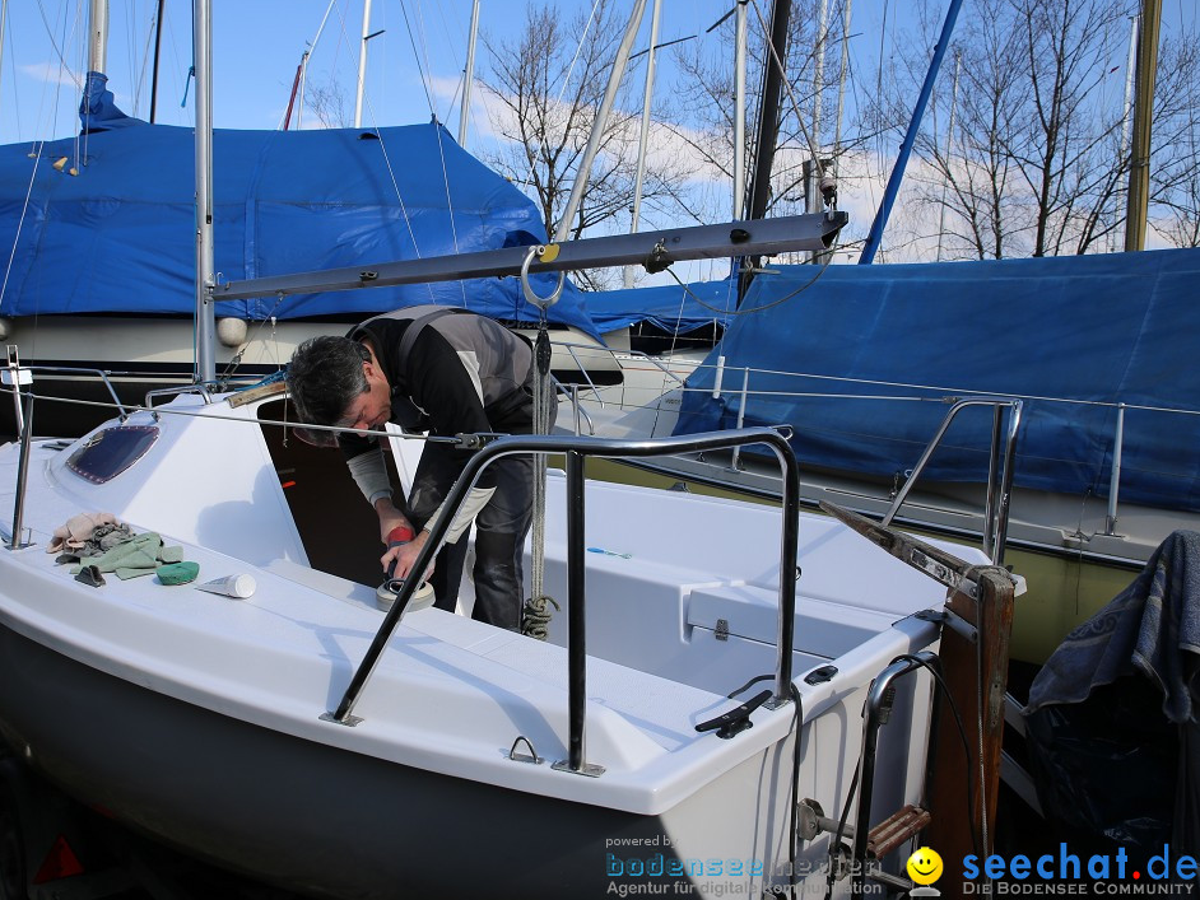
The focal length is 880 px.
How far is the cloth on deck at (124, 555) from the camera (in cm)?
229.1
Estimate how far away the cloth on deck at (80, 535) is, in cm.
244.3
